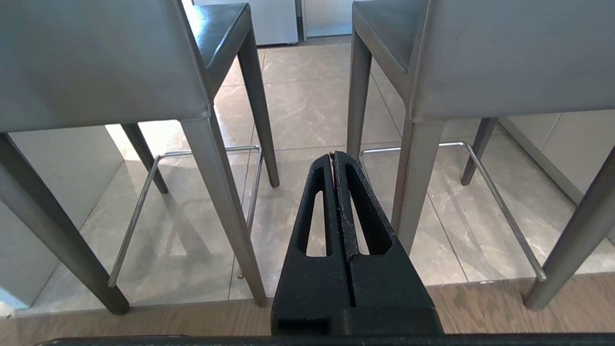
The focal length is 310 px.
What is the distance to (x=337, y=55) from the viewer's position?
1850 millimetres

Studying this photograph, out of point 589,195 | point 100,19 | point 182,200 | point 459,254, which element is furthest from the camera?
point 182,200

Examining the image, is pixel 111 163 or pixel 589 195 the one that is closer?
pixel 589 195

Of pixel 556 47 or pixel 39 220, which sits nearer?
pixel 556 47

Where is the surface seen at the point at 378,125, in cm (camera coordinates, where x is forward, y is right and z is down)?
(128.9, 28.7, -20.1)

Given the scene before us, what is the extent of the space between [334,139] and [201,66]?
2.905 feet

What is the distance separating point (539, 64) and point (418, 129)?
5.45 inches

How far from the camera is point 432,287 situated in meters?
0.763

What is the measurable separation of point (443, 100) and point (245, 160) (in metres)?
0.908

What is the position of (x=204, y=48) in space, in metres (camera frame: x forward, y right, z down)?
(0.473, -0.160, -0.193)

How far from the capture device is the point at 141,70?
0.354 meters

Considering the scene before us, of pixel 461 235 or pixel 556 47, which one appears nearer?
pixel 556 47

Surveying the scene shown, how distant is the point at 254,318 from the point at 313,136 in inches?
29.14

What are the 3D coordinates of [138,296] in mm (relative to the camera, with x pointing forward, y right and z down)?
(782, -437, 312)

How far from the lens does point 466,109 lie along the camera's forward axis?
0.360m

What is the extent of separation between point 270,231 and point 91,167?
0.651 metres

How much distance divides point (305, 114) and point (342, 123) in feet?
0.581

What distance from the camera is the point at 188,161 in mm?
1188

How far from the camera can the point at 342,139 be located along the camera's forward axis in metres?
1.236

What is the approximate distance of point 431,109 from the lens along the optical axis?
1.173 ft

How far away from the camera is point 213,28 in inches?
21.37

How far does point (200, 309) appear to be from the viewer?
2.460 ft

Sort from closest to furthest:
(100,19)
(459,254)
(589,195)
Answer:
(100,19)
(589,195)
(459,254)
